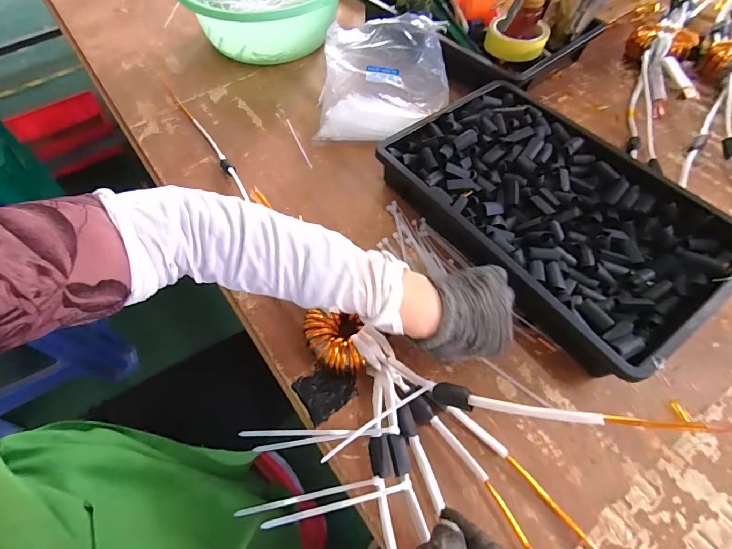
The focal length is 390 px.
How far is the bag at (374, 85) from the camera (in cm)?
63.0
